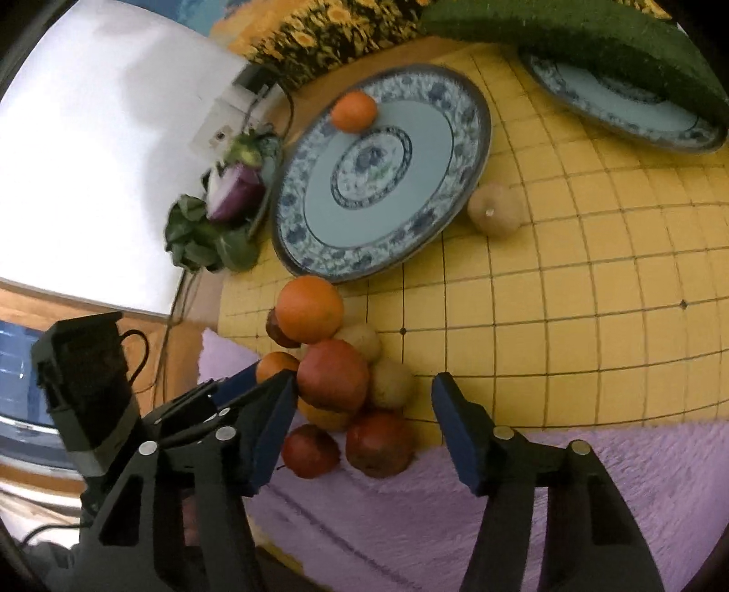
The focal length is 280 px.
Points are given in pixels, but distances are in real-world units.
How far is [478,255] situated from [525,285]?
0.091 ft

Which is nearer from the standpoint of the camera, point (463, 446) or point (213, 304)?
point (463, 446)

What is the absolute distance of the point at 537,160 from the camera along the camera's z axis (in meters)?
0.111

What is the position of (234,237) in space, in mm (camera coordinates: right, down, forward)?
(-120, -62, 232)

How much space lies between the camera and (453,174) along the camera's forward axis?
12.8cm

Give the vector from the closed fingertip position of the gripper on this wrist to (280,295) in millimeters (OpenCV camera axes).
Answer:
(-44, -41, 8)

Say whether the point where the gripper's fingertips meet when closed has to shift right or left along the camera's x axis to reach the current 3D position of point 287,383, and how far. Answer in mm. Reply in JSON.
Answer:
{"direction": "left", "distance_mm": 31}

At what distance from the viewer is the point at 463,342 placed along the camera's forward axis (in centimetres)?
12.5

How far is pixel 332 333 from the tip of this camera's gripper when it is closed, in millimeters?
29

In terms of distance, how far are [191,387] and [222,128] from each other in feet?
1.274

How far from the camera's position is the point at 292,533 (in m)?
0.145

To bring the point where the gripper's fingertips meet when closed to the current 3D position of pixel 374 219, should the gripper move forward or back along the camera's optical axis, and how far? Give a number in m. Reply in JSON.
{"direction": "forward", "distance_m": 0.034}

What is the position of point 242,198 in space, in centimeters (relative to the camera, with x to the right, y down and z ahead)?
(-10.8, -9.4, 21.7)

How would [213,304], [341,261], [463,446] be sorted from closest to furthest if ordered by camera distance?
[463,446] < [341,261] < [213,304]

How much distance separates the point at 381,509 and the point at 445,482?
0.042m

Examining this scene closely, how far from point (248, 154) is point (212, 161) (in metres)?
0.143

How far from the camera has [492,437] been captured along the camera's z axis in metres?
0.072

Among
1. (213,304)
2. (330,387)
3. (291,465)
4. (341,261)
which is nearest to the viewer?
(330,387)

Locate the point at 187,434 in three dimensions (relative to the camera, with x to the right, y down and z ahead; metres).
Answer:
(-0.094, 0.069, 0.115)

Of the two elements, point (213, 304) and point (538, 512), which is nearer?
point (538, 512)

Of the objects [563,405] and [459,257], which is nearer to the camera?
[563,405]

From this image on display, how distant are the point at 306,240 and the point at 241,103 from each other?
0.314m

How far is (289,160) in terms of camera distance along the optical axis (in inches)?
8.70

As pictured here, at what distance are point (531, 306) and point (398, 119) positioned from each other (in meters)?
0.154

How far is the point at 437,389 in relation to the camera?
10.7 centimetres

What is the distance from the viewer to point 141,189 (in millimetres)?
303

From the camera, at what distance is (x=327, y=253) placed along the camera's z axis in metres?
0.177
